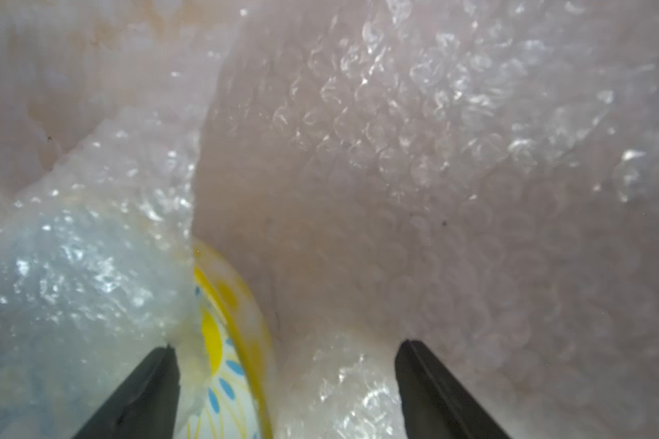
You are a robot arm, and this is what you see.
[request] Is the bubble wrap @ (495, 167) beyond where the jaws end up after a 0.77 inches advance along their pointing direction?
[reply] Yes
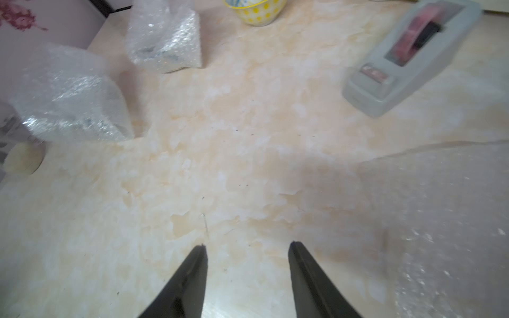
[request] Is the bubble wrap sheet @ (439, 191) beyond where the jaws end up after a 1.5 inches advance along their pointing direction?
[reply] Yes
